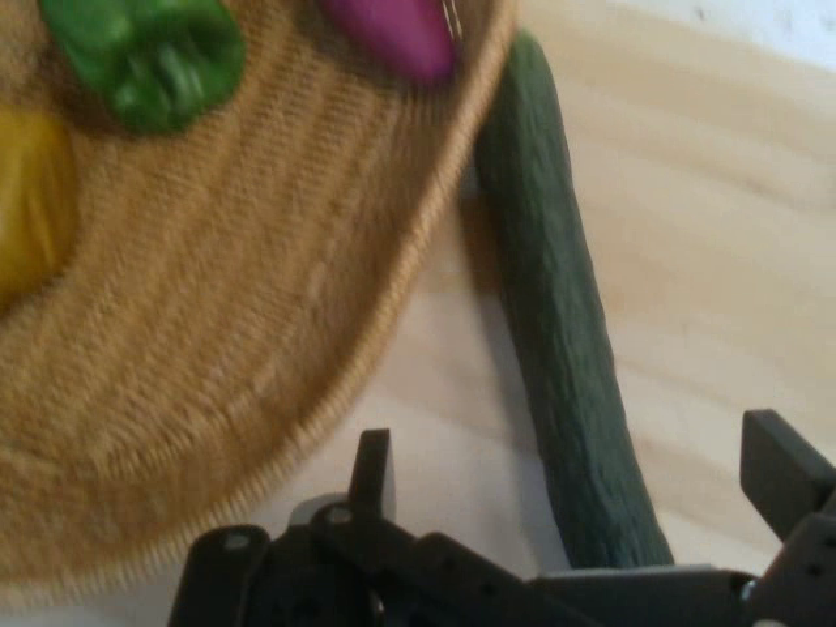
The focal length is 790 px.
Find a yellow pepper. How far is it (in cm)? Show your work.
Pixel: (25, 210)
Edges: (39, 109), (39, 289)
Span in pixels = 289 − 109 = 180 px
Real span ≈ 7.1 cm
Distance = focal length × real span / span in pixels = 790 × 7.1 / 180 = 31.2 cm
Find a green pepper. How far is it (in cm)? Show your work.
Pixel: (150, 52)
Edges: (71, 66), (242, 66)
Span in pixels = 242 − 71 = 171 px
Real span ≈ 6.9 cm
Distance = focal length × real span / span in pixels = 790 × 6.9 / 171 = 31.9 cm
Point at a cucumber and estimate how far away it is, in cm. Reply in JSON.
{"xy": [554, 314], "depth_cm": 28.9}
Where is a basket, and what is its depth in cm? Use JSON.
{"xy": [261, 327], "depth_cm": 31.7}
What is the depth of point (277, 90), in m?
0.347
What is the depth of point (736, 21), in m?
0.355
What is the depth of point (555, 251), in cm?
29.5
